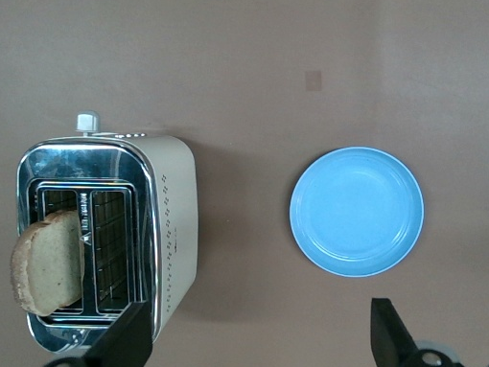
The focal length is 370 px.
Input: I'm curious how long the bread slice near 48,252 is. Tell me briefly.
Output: About 0.100 m.
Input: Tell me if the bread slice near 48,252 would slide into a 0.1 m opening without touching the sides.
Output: Yes.
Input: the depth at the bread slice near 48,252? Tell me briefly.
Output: Maybe 0.380 m.
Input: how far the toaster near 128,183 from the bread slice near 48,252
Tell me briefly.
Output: roughly 0.107 m
